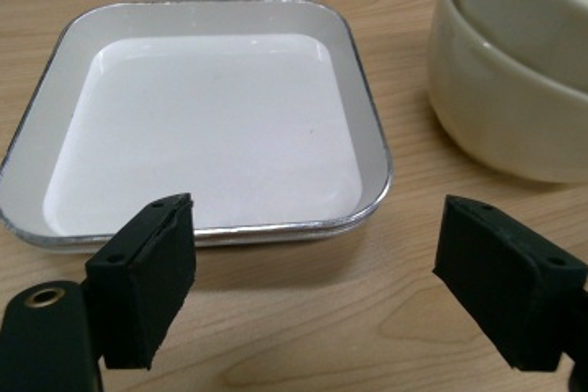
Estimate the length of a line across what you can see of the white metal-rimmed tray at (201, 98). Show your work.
True span ≈ 15.3 cm
Edges: (16, 131), (374, 114)
Span in the image = sqrt((374 - 16)^2 + (131 - 114)^2) = 358 px
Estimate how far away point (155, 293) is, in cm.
7.5
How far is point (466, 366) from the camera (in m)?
0.127
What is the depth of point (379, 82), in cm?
21.0
